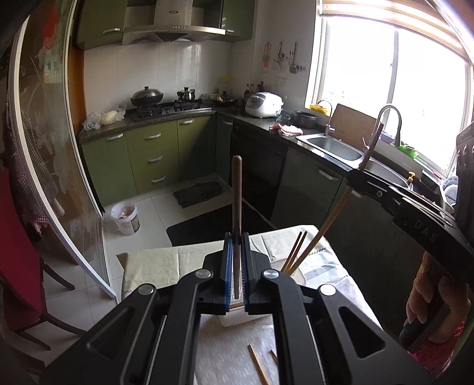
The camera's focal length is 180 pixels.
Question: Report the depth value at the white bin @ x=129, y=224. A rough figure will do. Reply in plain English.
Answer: The white bin @ x=129, y=224 sits 49 inches from the camera.

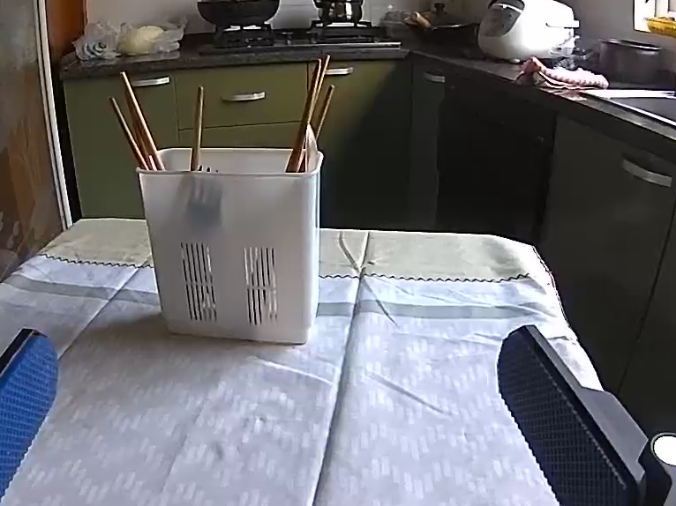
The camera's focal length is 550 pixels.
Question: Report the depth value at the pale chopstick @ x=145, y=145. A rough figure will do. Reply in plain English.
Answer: The pale chopstick @ x=145, y=145 sits 17 inches from the camera.

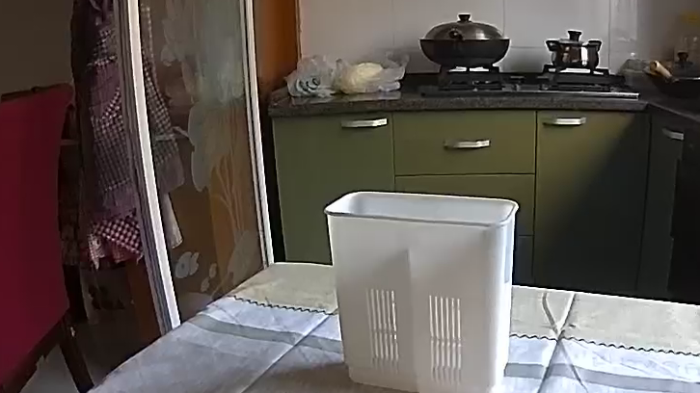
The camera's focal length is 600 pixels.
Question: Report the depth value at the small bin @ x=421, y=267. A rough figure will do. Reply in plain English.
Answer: The small bin @ x=421, y=267 sits 17 inches from the camera.

